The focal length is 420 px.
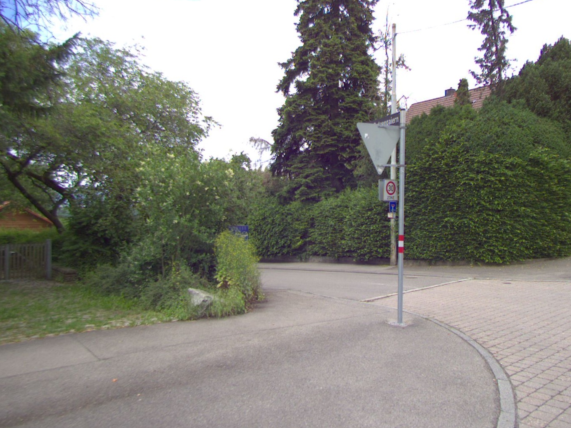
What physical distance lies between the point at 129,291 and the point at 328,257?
1262 cm

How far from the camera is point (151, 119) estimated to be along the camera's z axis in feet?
53.5

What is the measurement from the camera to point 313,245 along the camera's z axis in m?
20.9

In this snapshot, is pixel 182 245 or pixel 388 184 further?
pixel 388 184

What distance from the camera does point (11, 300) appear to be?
9147mm

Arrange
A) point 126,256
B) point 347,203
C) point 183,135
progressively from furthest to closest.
point 347,203
point 183,135
point 126,256

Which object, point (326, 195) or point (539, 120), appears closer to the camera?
point (539, 120)

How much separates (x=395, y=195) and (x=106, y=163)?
1054 centimetres

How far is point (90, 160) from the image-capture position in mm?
13042

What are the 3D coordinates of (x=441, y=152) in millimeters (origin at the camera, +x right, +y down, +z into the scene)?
(5645, -2119, 14810)

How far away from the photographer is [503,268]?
13.2 m

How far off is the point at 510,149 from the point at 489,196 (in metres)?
1.72

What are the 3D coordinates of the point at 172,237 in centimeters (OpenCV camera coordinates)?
(-201, 41, 762)

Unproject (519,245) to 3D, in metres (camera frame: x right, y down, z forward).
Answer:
(8.12, 1.07, 14.08)

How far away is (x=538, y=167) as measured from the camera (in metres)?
13.9

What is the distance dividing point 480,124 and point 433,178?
2.42 meters

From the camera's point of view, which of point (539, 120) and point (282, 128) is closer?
point (539, 120)

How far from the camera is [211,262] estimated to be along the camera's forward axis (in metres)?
8.36

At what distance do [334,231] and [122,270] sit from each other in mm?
11691

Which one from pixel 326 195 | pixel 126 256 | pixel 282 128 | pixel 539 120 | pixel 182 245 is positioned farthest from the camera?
pixel 282 128

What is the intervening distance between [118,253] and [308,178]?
13.1 metres

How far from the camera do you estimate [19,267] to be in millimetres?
13528

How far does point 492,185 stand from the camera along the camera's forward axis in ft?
46.2
